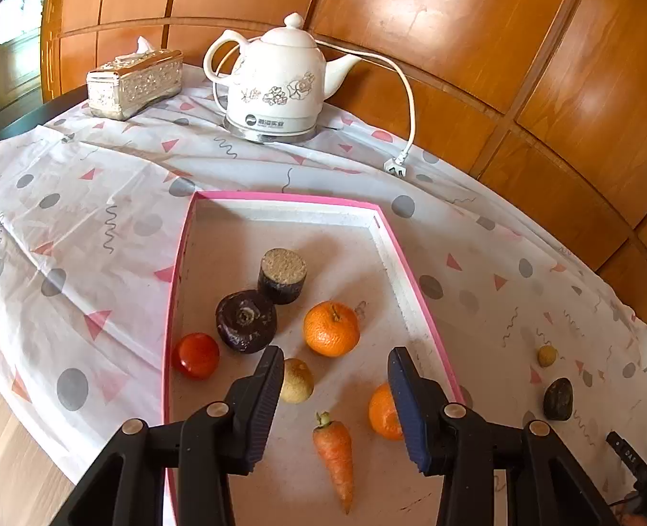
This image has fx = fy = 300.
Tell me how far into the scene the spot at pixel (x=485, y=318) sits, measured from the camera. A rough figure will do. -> 28 centimetres
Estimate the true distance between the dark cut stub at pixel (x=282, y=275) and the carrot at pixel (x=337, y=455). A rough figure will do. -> 13 centimetres
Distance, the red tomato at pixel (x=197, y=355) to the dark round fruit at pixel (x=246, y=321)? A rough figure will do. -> 4 centimetres
